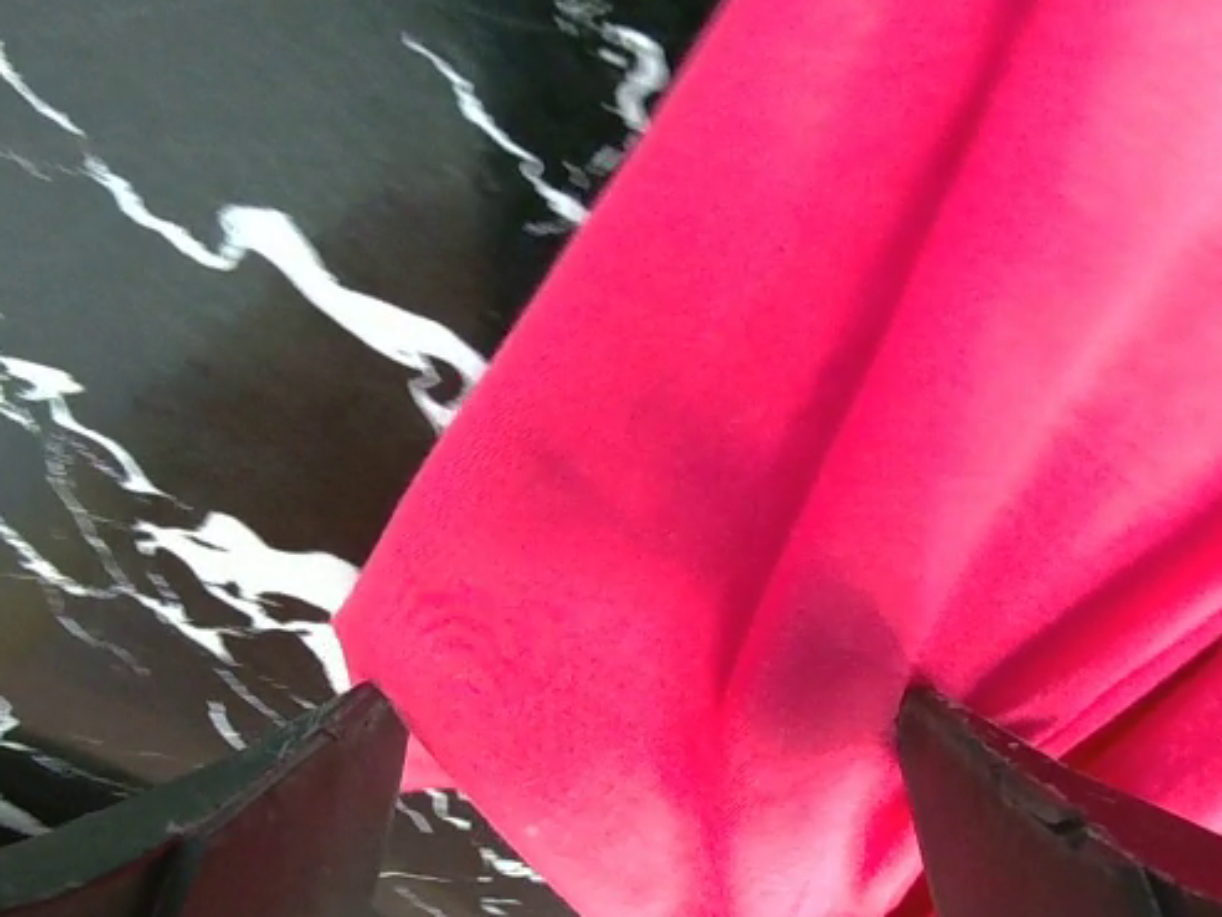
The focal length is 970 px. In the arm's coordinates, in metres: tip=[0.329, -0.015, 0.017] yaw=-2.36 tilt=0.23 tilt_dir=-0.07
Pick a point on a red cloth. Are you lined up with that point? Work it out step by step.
Red cloth: pixel (994, 344)
Spot straight below the gripper: (651, 713)
Offset right in the image ≈ 0.038 m
Offset up in the image ≈ 0.065 m
Image right, in the arm's axes = (cos(yaw), sin(yaw)) = (cos(-2.36), sin(-2.36)) = (-0.710, -0.704)
Image up, in the arm's axes = (-sin(yaw), cos(yaw)) = (0.704, -0.710)
Move = offset right × image right + offset up × image up = 0.038 × (-0.710, -0.704) + 0.065 × (0.704, -0.710) = (0.019, -0.073) m
New position = tip + move = (0.329, -0.015) + (0.019, -0.073) = (0.348, -0.088) m
Length of the move = √(0.019² + (-0.073)²) = 0.075 m
Lined up (within 0.02 m)? 0.075 ≥ 0.02, so no
